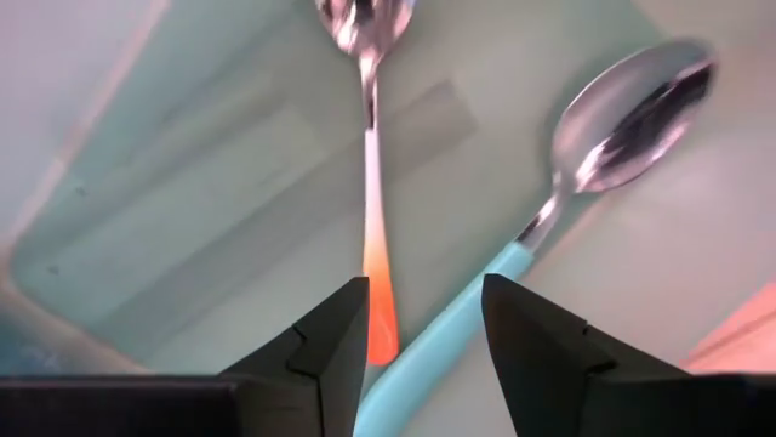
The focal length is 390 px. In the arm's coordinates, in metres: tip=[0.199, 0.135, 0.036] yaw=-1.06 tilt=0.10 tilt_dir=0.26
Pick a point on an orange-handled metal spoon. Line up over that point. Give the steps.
Orange-handled metal spoon: pixel (370, 182)
Where the gripper would land: (414, 239)
Gap right in the picture ≈ -0.017 m
Gap up in the picture ≈ 0.023 m
Picture right, in the arm's axes = (cos(yaw), sin(yaw)) = (cos(-1.06), sin(-1.06)) = (0.489, -0.872)
Picture up, in the arm's axes = (-sin(yaw), cos(yaw)) = (0.872, 0.489)
Move = gap right × picture right + gap up × picture up = -0.017 × (0.489, -0.872) + 0.023 × (0.872, 0.489) = (0.012, 0.026) m
New position = tip + move = (0.199, 0.135) + (0.012, 0.026) = (0.211, 0.161) m
Length of the move = √(0.012² + 0.026²) = 0.029 m
Lined up before moving (within 0.02 m)? 0.029 ≥ 0.02, so no
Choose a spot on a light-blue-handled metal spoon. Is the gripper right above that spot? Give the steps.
Light-blue-handled metal spoon: pixel (582, 159)
Where the gripper would land: (414, 239)
Gap right in the picture ≈ 0.059 m
Gap up in the picture ≈ 0.032 m
Picture right, in the arm's axes = (cos(yaw), sin(yaw)) = (cos(-1.06), sin(-1.06)) = (0.489, -0.872)
Picture up, in the arm's axes = (-sin(yaw), cos(yaw)) = (0.872, 0.489)
Move = gap right × picture right + gap up × picture up = 0.059 × (0.489, -0.872) + 0.032 × (0.872, 0.489) = (0.057, -0.036) m
New position = tip + move = (0.199, 0.135) + (0.057, -0.036) = (0.256, 0.099) m
Length of the move = √(0.057² + (-0.036)²) = 0.067 m
Lined up (within 0.02 m)? 0.067 ≥ 0.02, so no
